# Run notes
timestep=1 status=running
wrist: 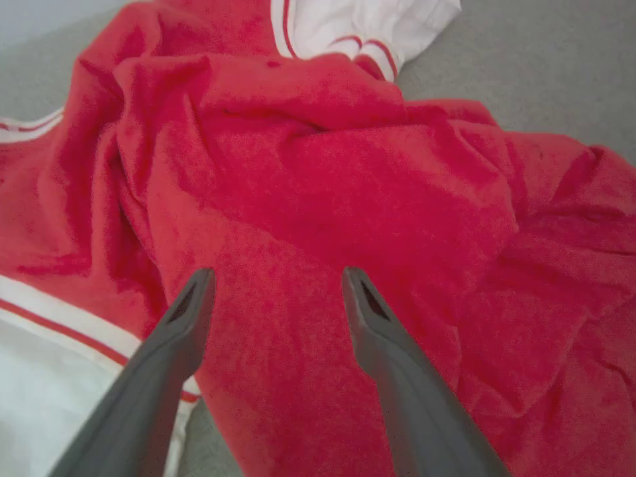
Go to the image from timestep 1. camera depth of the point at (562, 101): 9.4 inches
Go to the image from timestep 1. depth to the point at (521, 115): 9.0 inches
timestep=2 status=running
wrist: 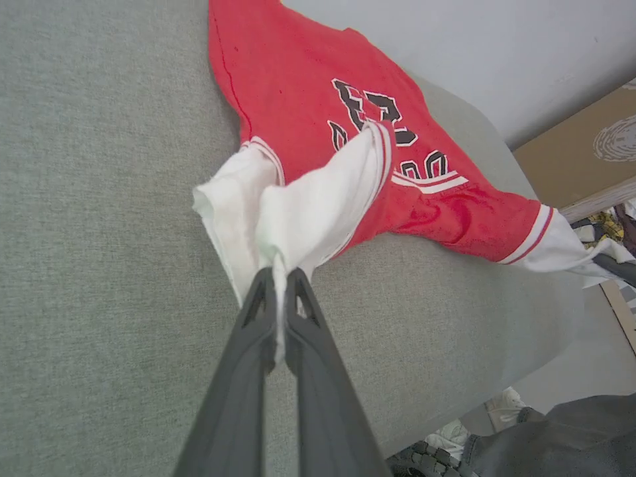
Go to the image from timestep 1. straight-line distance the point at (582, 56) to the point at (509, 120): 4.6 inches
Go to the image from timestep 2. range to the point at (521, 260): 13.0 inches
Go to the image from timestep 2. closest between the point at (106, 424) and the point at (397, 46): The point at (106, 424)
